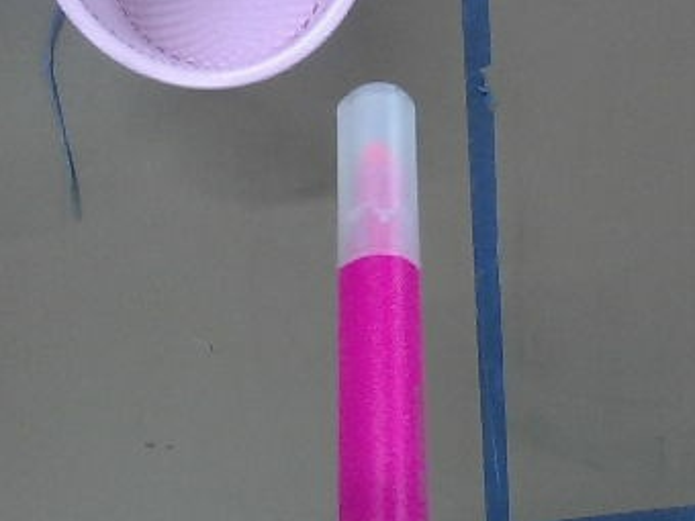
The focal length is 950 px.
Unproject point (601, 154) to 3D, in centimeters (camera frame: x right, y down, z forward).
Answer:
(9.7, -4.0, 36.9)

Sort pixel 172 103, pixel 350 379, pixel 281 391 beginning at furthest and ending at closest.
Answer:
1. pixel 281 391
2. pixel 172 103
3. pixel 350 379

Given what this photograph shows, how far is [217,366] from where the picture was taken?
1.219 feet

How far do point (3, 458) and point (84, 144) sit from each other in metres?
0.130

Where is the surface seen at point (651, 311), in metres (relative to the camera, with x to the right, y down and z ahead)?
(0.120, 0.021, 0.382)

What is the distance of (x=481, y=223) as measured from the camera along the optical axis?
14.58 inches

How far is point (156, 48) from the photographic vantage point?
341 mm

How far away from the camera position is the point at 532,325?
1.244ft

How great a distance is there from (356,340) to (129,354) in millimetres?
217

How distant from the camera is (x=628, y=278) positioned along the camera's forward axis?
0.379m

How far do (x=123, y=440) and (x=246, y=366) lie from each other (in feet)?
0.190

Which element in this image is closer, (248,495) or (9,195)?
(9,195)

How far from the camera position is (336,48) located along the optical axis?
355 millimetres

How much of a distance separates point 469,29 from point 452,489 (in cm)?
18.2

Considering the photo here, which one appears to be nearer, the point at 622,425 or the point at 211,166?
the point at 211,166

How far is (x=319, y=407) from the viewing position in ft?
1.241

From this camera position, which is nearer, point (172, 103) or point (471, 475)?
point (172, 103)

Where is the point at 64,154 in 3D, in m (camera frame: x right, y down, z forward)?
(-0.105, -0.039, 0.352)

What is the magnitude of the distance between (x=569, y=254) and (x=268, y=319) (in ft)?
0.394

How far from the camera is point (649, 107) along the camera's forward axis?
36.8 cm

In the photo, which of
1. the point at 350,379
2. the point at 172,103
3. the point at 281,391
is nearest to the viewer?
the point at 350,379

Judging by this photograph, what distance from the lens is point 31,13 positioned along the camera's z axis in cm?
34.4

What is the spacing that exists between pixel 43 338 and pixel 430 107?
172 millimetres
